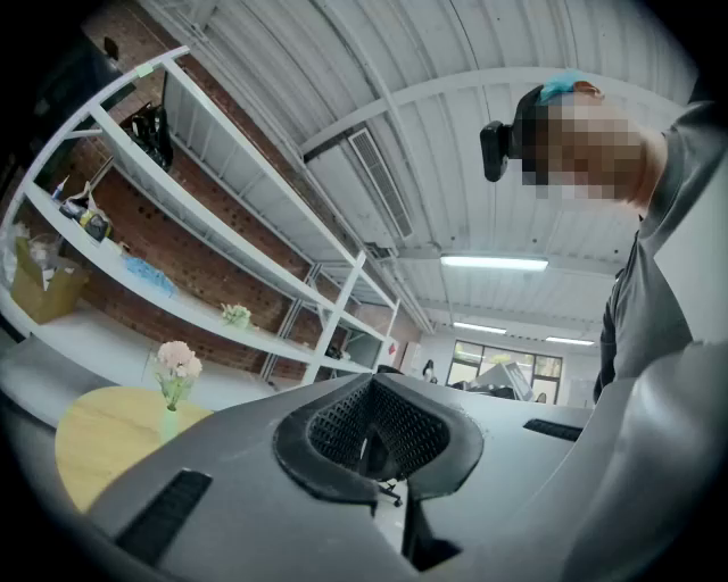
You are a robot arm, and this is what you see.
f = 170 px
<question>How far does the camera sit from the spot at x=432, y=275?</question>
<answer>Estimated at 10.2 ft.</answer>
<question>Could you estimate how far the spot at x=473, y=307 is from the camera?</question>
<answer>Its depth is about 11.5 ft.</answer>
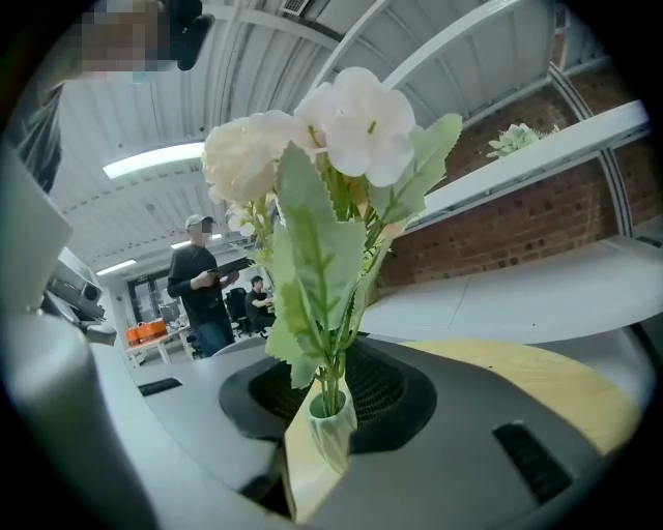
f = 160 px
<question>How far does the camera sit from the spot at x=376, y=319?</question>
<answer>Estimated at 2.6 ft.</answer>
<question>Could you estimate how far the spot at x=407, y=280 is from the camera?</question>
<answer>Its depth is about 4.1 ft.</answer>
